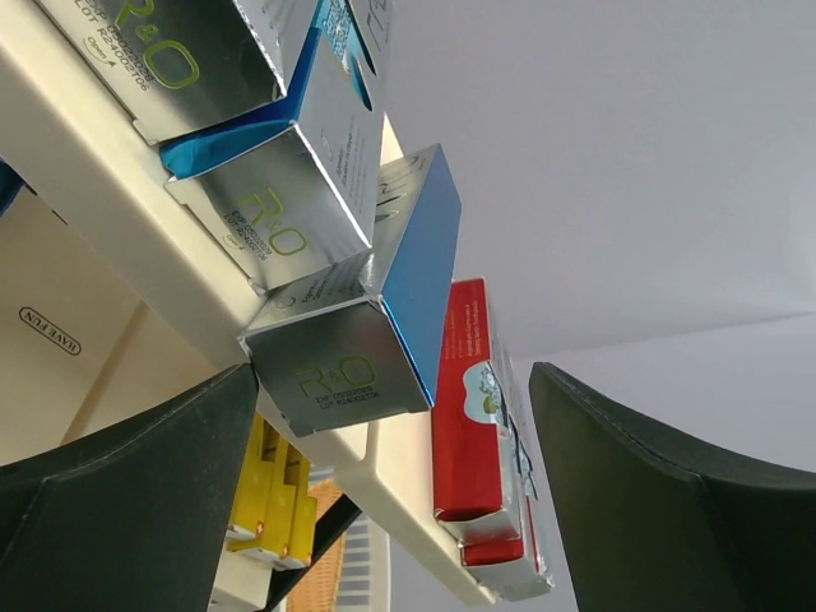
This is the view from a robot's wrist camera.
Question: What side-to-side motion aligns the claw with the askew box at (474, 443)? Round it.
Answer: The left/right gap between the gripper fingers and the askew box at (474, 443) measures 2 inches to the right.

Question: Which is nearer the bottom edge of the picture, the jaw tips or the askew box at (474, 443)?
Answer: The askew box at (474, 443) is closer to the bottom edge than the jaw tips.

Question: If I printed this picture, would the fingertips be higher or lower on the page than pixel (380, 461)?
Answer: In the picture, the fingertips appear higher than pixel (380, 461).

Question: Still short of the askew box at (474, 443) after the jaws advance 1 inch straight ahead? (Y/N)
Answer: Y

